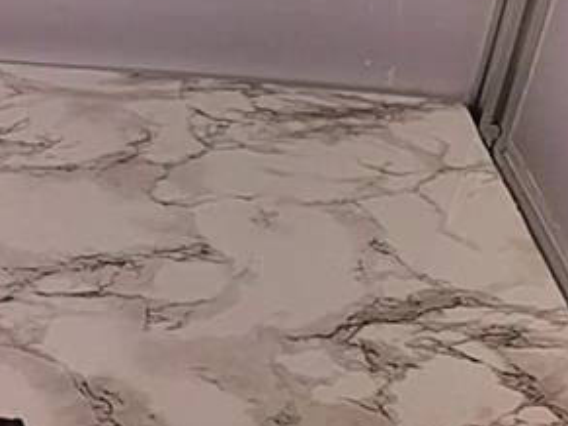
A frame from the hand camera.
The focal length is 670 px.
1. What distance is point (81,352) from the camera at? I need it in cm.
26.3 cm.
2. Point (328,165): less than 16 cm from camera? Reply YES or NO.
NO.
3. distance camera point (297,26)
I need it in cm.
Its depth is about 47.7 cm.
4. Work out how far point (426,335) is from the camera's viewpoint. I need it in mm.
It's 294 mm away.
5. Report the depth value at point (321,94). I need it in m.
I'd estimate 0.460 m.
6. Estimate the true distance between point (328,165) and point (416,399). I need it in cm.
Around 16.8 cm.
